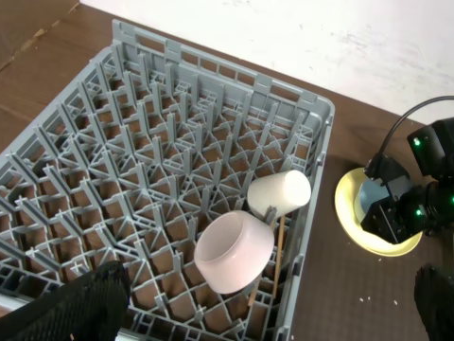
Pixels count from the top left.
The along-axis distance from the fingertips to the cup at (x=234, y=249) works out to 239 millimeters.
Compared with the jaws, the cup at (x=234, y=249) is off to the left.
